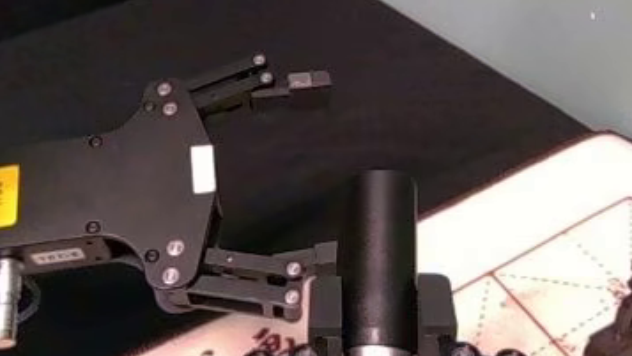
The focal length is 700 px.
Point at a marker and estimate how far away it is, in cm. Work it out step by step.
Pixel: (385, 239)
Opposite edges: (344, 305), (415, 305)
Size in the image = 415 - 344 = 71 px
True size: about 1.6 cm
Distance = focal length * true size / size in the image = 700 * 1.6 / 71 = 15.8 cm
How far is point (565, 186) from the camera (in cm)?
41.2
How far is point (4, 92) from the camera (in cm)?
57.8
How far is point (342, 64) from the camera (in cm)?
55.4
